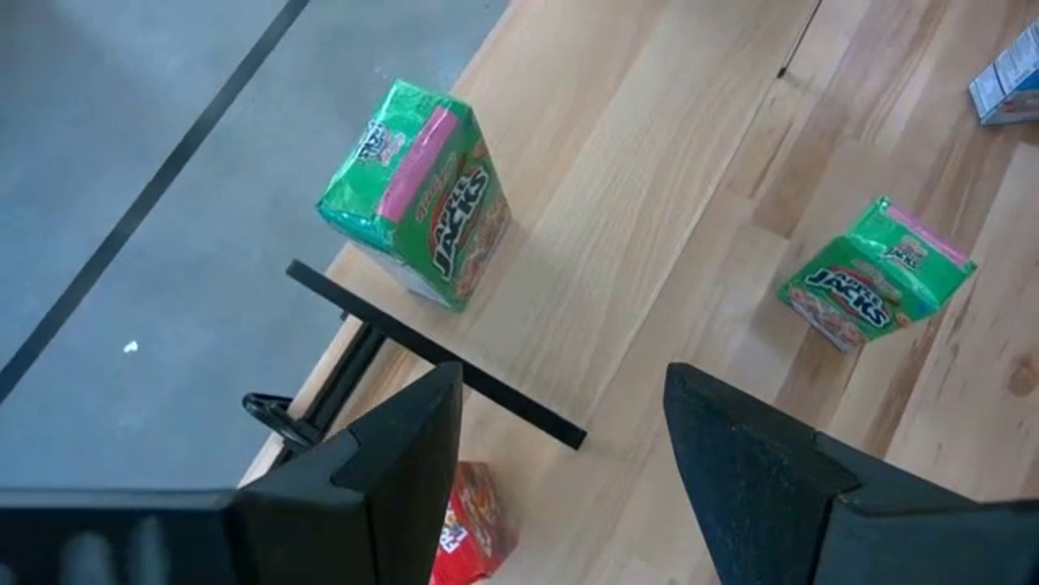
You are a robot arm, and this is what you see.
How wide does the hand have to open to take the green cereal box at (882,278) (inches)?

about 2.9 inches

